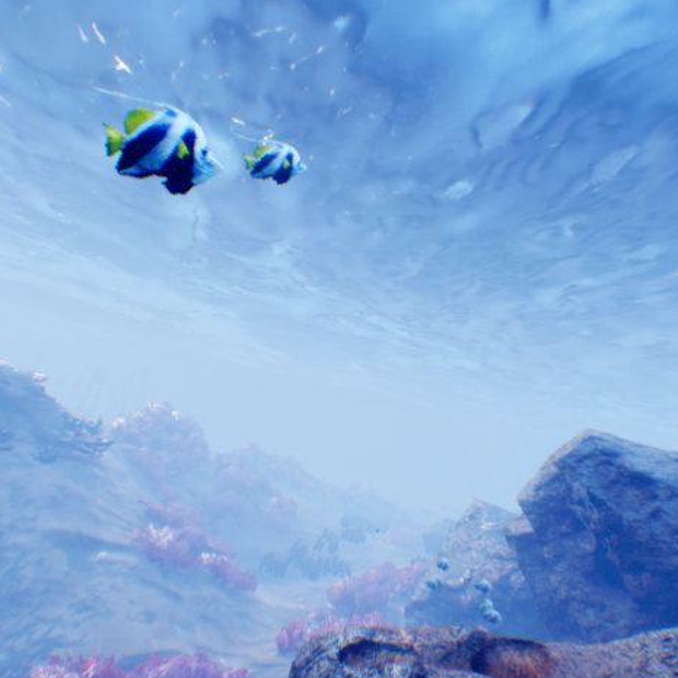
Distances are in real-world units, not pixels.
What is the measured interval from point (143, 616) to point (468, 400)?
5545cm

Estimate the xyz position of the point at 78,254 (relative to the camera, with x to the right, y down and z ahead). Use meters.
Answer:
(-16.94, -5.62, 30.93)

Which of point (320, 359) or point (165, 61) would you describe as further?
point (320, 359)

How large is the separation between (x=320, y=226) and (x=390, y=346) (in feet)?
68.9

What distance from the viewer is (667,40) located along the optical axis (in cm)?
832

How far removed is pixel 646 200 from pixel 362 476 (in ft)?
211

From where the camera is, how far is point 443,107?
1124 centimetres

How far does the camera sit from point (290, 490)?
28481 mm

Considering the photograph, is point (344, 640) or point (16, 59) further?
point (16, 59)

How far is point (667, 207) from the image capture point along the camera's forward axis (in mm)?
13239

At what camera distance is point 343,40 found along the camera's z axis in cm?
994

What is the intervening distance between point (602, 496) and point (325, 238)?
631 inches

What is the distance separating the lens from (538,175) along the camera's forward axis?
1306 cm

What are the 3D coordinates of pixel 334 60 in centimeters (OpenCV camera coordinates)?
(-8, -650, 1055)

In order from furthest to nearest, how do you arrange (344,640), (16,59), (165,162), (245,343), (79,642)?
(245,343)
(16,59)
(79,642)
(344,640)
(165,162)

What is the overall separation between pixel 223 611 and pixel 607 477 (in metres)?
9.43

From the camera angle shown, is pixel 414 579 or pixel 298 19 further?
pixel 414 579

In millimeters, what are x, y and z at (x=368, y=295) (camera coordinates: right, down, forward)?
(1760, -2619, 26965)

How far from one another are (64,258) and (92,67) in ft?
77.0

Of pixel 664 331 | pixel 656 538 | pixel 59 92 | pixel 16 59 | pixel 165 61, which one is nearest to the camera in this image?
pixel 656 538

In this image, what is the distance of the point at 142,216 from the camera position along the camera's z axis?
2230 centimetres

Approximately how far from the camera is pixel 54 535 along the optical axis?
1124 cm

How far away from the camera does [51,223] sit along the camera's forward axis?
2602 cm
